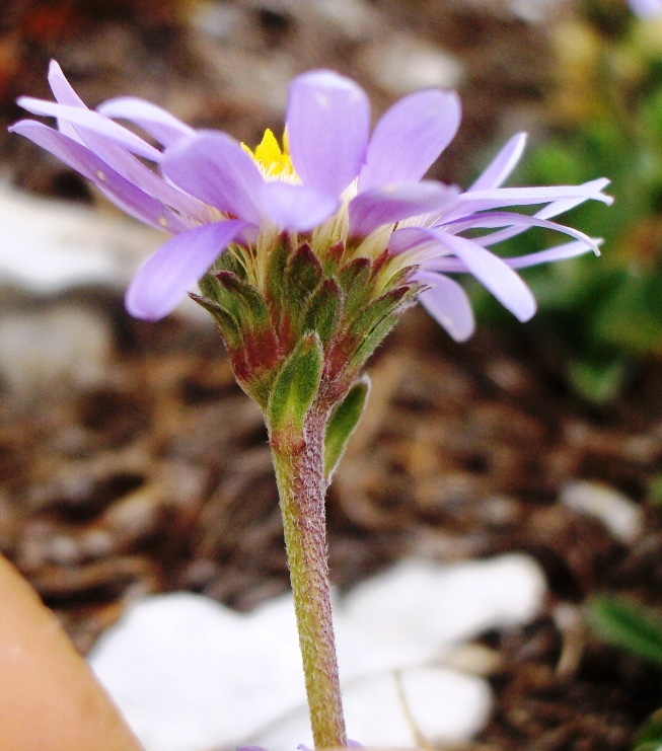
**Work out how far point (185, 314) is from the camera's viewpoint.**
Roughly 6.0 inches.

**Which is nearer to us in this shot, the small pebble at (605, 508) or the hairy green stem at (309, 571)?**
The closer one is the hairy green stem.

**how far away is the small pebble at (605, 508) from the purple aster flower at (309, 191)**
Straight line: 3.1 inches.

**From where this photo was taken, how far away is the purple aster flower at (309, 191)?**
I'd estimate 2.4 inches.

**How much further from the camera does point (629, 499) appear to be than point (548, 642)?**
Approximately 0.9 inches.

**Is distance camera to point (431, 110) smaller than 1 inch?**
no

